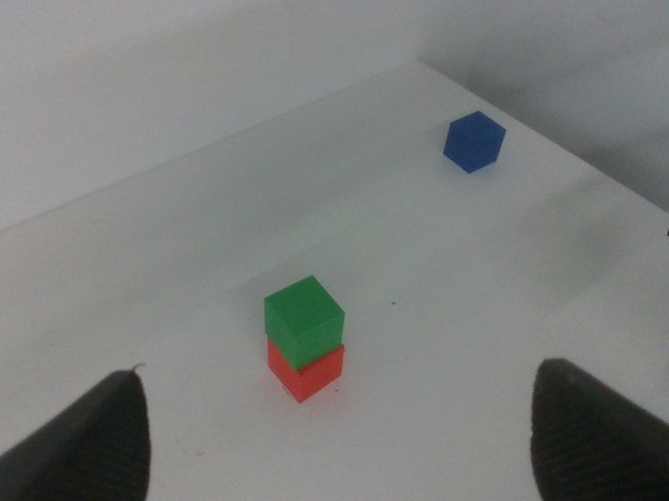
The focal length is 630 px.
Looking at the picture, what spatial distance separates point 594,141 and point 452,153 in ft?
1.01

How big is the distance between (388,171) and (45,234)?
42.1cm

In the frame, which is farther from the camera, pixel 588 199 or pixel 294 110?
pixel 294 110

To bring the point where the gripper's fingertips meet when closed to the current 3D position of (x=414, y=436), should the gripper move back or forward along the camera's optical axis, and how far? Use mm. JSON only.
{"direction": "forward", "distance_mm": 448}

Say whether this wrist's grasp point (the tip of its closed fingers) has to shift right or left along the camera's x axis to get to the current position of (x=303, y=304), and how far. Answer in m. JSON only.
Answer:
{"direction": "left", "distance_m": 0.027}

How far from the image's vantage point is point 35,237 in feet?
2.35

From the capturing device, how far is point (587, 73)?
3.100ft

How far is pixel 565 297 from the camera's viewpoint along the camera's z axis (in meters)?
0.69

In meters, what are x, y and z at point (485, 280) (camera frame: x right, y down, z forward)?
(0.165, 0.033, 0.695)

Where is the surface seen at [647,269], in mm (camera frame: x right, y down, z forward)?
(349, 21, 719)

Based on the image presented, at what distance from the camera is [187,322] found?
64.5 cm

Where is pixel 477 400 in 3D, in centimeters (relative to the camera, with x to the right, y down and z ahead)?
(13.3, 14.0, 59.6)

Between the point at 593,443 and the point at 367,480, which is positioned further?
the point at 367,480

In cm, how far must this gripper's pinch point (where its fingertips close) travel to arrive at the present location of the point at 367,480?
45.1

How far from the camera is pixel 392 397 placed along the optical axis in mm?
593

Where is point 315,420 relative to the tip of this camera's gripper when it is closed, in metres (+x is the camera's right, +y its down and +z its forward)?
(-0.018, 0.124, 0.453)

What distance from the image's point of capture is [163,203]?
0.77 m

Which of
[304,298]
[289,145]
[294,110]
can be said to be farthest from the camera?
[294,110]

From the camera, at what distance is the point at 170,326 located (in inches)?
25.17

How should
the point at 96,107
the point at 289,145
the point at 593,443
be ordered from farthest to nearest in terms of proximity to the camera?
1. the point at 289,145
2. the point at 96,107
3. the point at 593,443

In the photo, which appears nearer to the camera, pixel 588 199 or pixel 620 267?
pixel 620 267

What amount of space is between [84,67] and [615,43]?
0.70m

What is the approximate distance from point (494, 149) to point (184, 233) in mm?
397

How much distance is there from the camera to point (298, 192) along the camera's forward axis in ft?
2.58

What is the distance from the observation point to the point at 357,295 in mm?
674

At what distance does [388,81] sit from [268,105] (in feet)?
0.66
